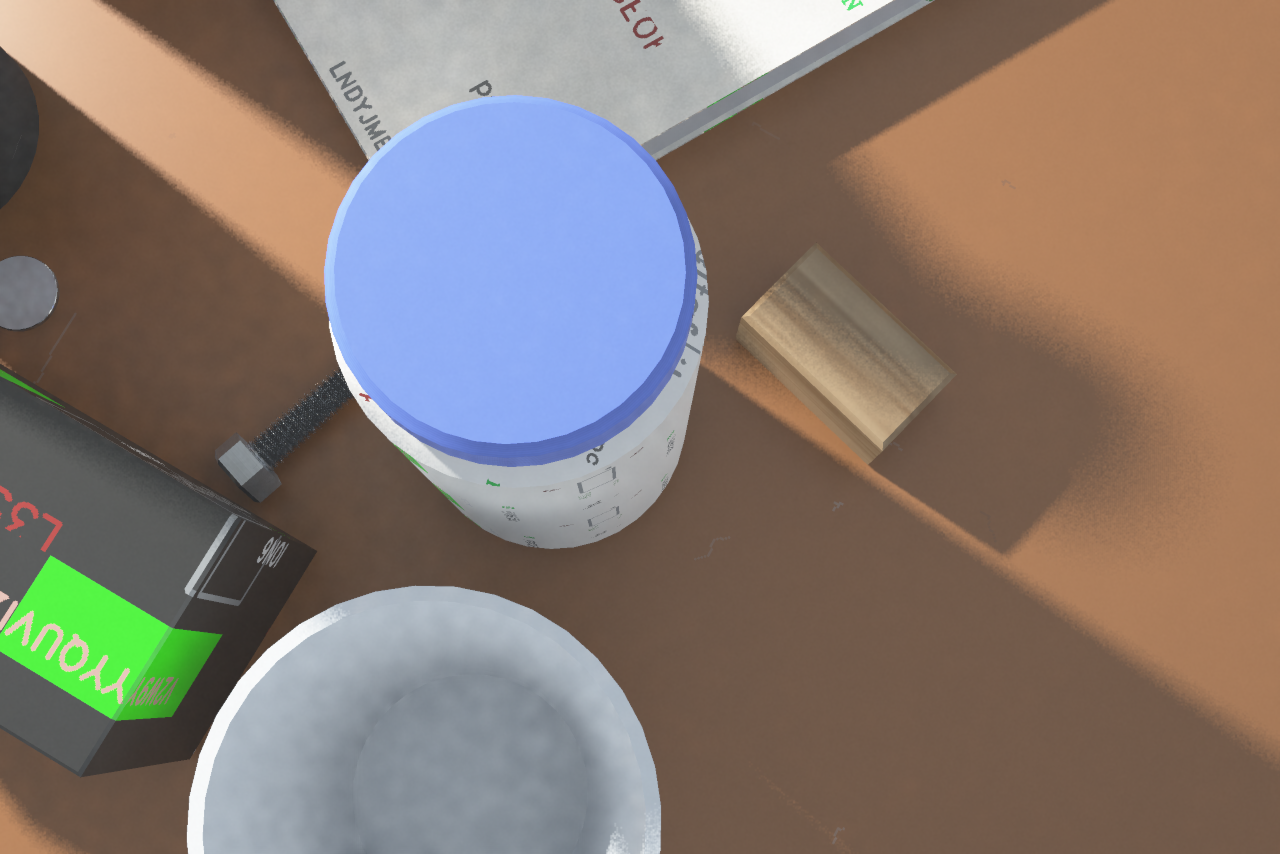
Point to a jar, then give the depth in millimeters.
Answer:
(522, 314), 263 millimeters

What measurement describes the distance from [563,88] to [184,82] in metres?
0.105

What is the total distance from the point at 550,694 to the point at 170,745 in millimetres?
90

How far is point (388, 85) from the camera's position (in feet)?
1.340

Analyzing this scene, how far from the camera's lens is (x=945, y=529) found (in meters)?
0.411

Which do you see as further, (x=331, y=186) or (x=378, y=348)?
(x=331, y=186)

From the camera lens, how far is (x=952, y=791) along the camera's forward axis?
0.400m

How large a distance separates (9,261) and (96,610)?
135mm

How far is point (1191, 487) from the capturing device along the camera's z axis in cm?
41.2

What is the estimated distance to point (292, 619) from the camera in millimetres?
406

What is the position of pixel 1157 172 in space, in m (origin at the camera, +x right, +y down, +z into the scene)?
(0.138, -0.068, 0.426)

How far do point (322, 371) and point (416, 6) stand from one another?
97 mm

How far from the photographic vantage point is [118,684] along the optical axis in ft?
1.060

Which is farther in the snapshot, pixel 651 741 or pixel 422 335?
pixel 651 741

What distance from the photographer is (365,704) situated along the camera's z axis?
1.248 feet

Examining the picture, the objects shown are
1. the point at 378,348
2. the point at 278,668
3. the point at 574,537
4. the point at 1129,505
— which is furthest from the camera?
the point at 1129,505

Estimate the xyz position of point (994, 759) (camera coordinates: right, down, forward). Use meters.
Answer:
(0.089, 0.083, 0.401)

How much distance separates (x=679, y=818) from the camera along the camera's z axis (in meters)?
0.399
